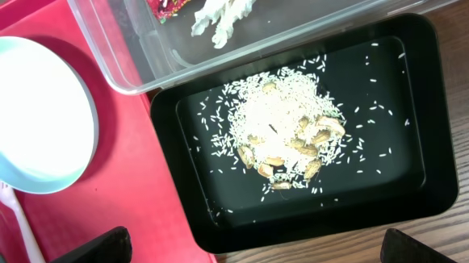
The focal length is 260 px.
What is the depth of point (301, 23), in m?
0.258
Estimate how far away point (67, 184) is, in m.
0.315
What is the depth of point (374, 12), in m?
0.247
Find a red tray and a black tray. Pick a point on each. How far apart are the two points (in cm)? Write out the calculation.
Red tray: pixel (123, 194), depth ≈ 33.1 cm
Black tray: pixel (368, 198), depth ≈ 28.9 cm
Gap across the image ≈ 29.3 cm
Depth gap = 33.1 − 28.9 = 4.2 cm
Straight-line distance = √(gap across the image² + depth gap²) = √(29.3² + 4.2²) = 29.6 cm
